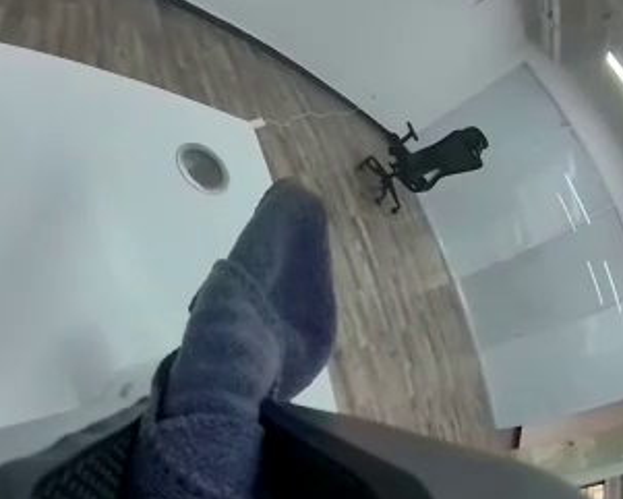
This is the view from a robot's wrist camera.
Along the viewing direction, how far away is the point at (110, 210)? Roughly is fine. Answer in a sentence. The camera's distance to the point at (110, 210) comes out to 0.2 m.
Along the viewing direction, how far away is the point at (143, 239)? Roughly is fine. Answer in a sentence. The camera's distance to the point at (143, 239) comes out to 0.2 m.
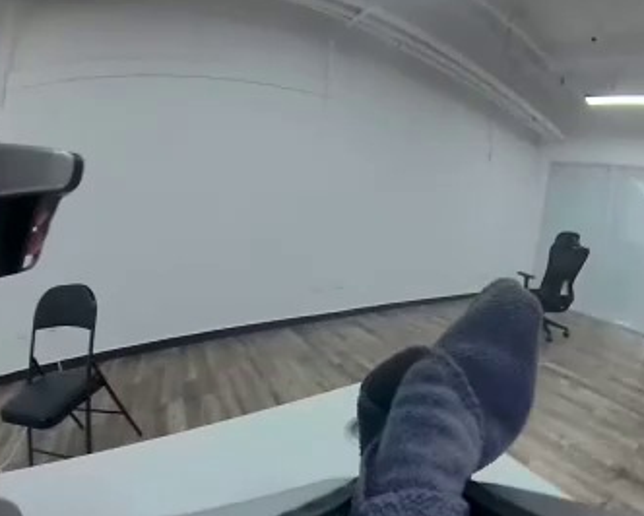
Along the viewing direction, how far away is the point at (530, 194)? Roughly is fine. Answer in a sentence. The camera's distance to the point at (530, 194) comes out to 3.8 m.
Along the viewing direction, how far away is the point at (611, 107)? Roughly is fine. Answer in a sentence. The camera's distance to the point at (611, 107) comes out to 2.8 m.
